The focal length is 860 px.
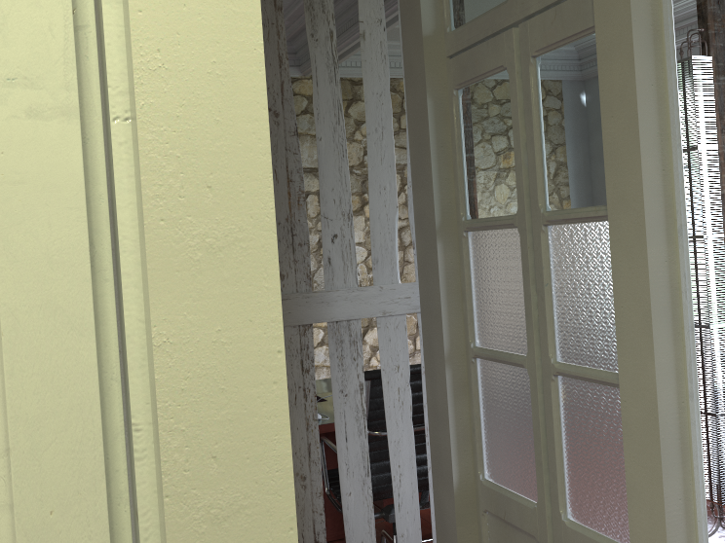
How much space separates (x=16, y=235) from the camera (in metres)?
0.66

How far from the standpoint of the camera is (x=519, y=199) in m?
2.55

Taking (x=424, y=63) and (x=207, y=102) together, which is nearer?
(x=207, y=102)

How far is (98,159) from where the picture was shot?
699mm

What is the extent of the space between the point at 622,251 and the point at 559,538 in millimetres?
969

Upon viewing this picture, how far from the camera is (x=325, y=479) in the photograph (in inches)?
157

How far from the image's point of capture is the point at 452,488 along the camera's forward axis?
297 cm

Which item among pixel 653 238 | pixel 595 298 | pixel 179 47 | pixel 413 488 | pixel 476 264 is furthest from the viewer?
pixel 413 488

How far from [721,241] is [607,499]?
1905 millimetres

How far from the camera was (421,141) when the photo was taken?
298 centimetres

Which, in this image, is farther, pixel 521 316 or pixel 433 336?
pixel 433 336

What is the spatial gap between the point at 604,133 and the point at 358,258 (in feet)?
14.4

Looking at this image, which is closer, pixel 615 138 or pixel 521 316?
pixel 615 138

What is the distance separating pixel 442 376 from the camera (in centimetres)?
297

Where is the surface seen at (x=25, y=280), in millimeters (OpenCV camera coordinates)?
(-250, 7, 659)

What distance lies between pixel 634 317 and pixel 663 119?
457 mm

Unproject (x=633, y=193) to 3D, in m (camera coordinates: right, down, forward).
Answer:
(0.61, -0.18, 1.92)

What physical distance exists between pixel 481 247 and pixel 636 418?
979 mm

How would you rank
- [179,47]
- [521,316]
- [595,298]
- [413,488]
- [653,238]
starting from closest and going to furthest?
[179,47]
[653,238]
[595,298]
[521,316]
[413,488]

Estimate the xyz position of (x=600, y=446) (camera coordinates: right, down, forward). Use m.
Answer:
(0.64, 0.47, 2.29)

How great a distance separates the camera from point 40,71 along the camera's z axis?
2.17ft

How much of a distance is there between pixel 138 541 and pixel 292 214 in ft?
8.32

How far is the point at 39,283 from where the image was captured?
662mm
